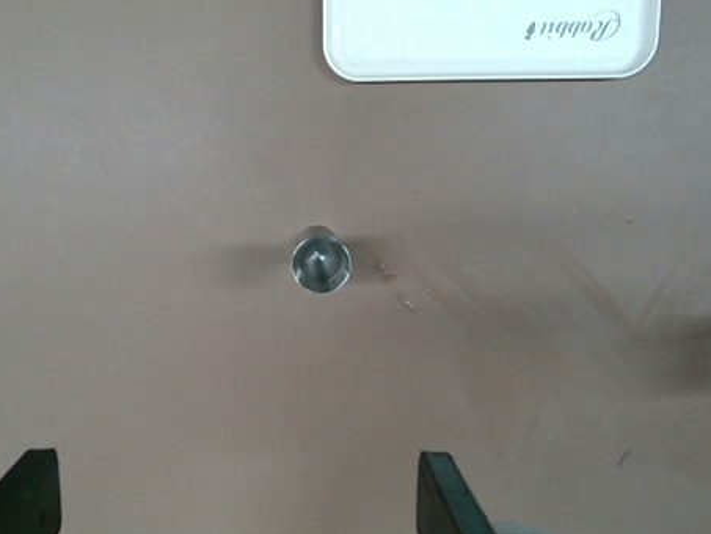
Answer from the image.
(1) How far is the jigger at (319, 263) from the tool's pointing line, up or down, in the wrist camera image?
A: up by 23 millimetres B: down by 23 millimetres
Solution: A
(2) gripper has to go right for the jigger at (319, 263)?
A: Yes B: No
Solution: A
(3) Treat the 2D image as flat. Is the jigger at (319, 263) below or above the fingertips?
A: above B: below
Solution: A
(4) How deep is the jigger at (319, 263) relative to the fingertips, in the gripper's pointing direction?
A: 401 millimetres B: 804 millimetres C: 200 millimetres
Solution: A
